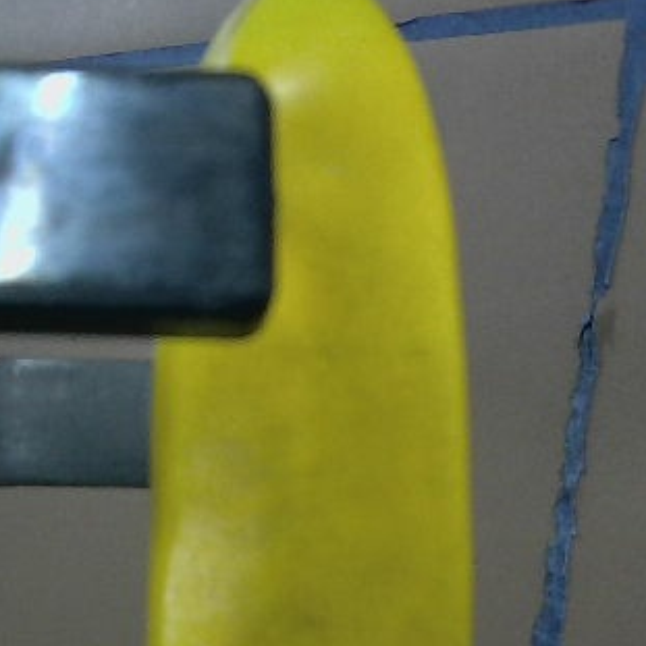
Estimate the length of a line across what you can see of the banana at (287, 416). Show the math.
Physical span ≈ 3.9 cm
Edge pixels: (154, 412), (465, 423)
Apparent span = √((465 - 154)² + (423 - 412)²) = 311 px
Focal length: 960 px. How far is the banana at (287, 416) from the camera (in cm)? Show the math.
Distance = focal length · physical span / apparent span = 960 · 3.9 / 311 = 12.0 cm
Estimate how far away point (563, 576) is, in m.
0.33
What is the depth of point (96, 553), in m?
0.45
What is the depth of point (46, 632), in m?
0.46
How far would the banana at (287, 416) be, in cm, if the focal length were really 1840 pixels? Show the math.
Distance = focal length · physical span / apparent span = 1840 · 3.9 / 311 = 23.1 cm
